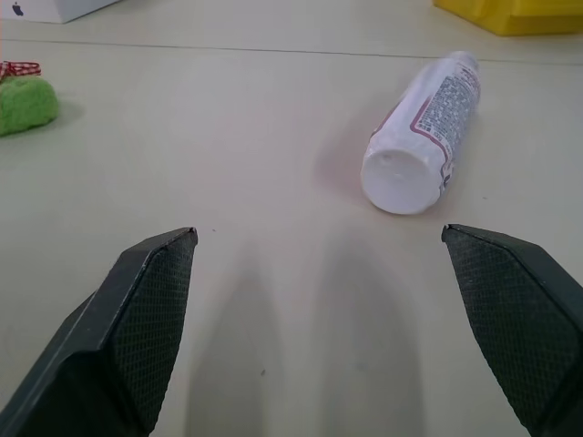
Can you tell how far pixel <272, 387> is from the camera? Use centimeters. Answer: roughly 10.2 centimeters
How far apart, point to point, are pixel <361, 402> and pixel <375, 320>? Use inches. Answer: roughly 1.1 inches
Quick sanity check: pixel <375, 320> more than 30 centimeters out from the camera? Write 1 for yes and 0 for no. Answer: 0
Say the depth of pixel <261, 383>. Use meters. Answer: roughly 0.102 meters
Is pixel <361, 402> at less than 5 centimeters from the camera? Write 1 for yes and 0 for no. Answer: 0
